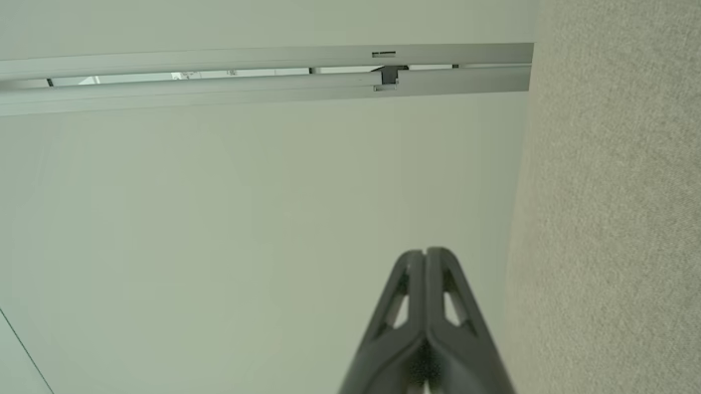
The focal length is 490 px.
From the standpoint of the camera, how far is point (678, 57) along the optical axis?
189 millimetres

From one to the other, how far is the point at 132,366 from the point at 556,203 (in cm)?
100.5

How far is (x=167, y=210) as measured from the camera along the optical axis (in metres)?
0.878

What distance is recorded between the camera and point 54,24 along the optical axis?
29.52 inches

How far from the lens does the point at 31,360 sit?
104.8cm

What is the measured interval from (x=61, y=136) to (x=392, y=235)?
1.820ft

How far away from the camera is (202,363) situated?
105.2cm

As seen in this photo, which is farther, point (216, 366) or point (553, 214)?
point (216, 366)

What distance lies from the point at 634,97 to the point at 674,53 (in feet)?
0.109

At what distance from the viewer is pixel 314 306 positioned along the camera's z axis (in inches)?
38.28

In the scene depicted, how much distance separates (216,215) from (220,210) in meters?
0.012

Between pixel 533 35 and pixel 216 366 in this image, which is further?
pixel 216 366

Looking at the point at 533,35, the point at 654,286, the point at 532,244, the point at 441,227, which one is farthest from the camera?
the point at 441,227

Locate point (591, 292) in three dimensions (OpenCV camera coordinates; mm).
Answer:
(141, 56, 270)

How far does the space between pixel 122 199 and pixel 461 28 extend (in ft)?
2.031

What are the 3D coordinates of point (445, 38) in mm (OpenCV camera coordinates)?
(143, -235, 728)

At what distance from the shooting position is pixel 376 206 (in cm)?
86.1

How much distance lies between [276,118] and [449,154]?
28.4cm

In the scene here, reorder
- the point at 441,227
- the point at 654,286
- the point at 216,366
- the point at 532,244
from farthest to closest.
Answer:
the point at 216,366 > the point at 441,227 > the point at 532,244 > the point at 654,286

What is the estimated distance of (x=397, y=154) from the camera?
0.813 metres

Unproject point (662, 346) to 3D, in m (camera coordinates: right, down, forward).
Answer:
(0.140, 0.067, 0.201)

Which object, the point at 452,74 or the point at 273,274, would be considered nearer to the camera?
the point at 452,74

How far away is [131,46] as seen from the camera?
2.494ft
